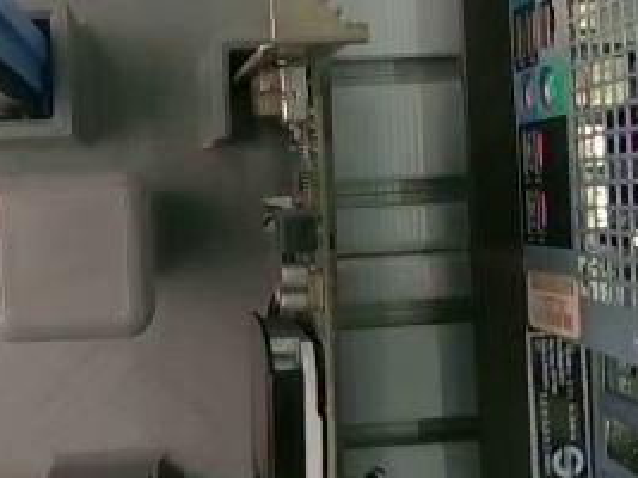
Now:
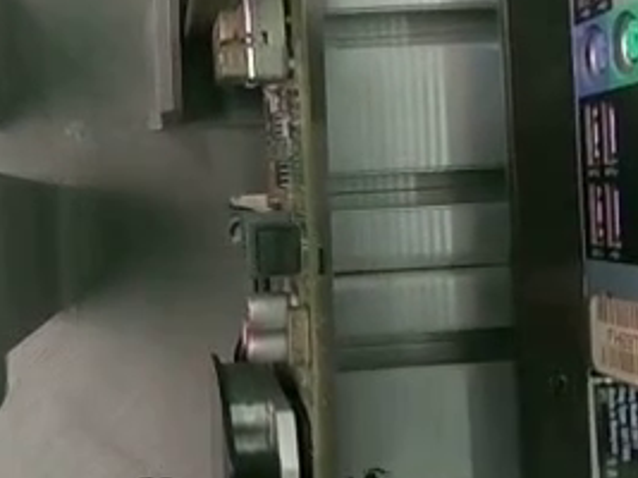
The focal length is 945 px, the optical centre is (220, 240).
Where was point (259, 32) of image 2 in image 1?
[290, 91]
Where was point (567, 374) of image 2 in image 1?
[510, 329]
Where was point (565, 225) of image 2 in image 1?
[508, 219]
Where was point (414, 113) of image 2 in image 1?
[398, 135]
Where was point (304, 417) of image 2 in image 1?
[320, 346]
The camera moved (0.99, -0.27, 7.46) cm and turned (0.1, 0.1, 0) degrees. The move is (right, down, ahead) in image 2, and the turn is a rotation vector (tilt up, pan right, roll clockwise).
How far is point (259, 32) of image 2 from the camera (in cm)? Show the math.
Same point in image 1: (290, 91)
Lens distortion: small
Without the rotation = (290, 91) rotated by (-0.1, -0.1, 0) degrees = (288, 93)
Disparity in y = 93 − 32 = 61 px
Pixels from centre = 93 − 240 = -147 px
Depth = (focal length × move down − pixels from centre × move ahead) ÷ disparity = (945 × (-0.27) − (-147) × 7.46) ÷ 61 = (-255.15 − (-1096.62)) ÷ 61 = 841.47 ÷ 61 = 13.8 cm
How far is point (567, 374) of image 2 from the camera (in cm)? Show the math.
Same point in image 1: (510, 329)
Lens distortion: small
Without the rotation = (510, 329) rotated by (-0.1, -0.1, 0) degrees = (508, 331)
Disparity in x = 508 − 567 = -59 px
Pixels from centre = 508 − 220 = 288 px
Depth = (focal length × move right − pixels from centre × move ahead) ÷ disparity = (945 × 0.99 − 288 × 7.46) ÷ (-59) = (935.55 − 2148.48) ÷ (-59) = -1212.93 ÷ (-59) = 20.6 cm
